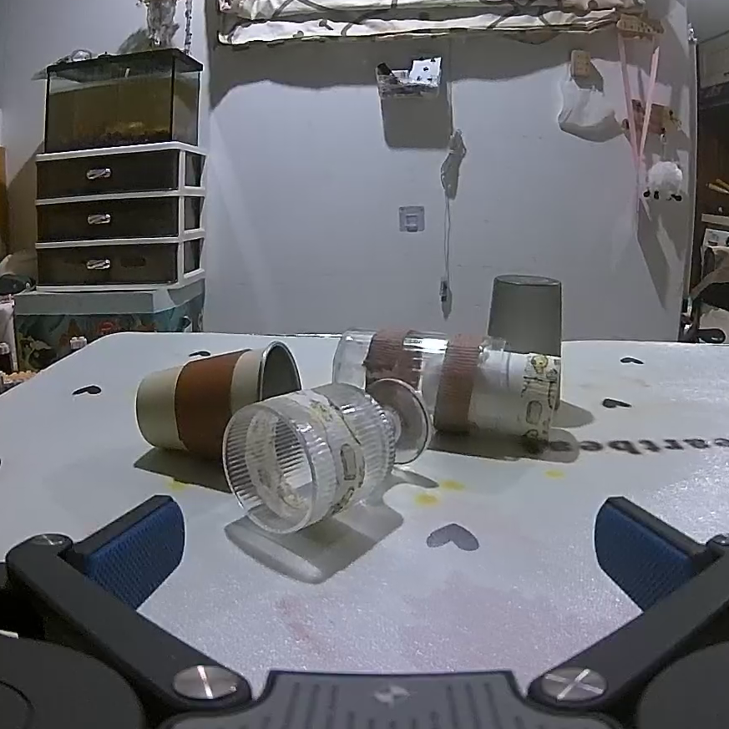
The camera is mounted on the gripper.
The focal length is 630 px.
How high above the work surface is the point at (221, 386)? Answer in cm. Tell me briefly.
Its height is 6.2 centimeters.
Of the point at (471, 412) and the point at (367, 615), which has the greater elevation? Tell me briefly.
It's the point at (471, 412).
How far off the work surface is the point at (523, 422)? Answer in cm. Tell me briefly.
It's 2.2 centimeters up.
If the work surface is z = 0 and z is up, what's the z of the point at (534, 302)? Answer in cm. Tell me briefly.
It's 9.5 centimeters up.
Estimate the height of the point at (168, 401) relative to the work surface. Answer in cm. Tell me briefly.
It's 4.7 centimeters up.
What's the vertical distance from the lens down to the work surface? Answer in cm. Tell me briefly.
It's 19.0 centimeters up.
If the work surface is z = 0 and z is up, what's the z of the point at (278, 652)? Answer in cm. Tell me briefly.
It's 0.0 centimeters up.
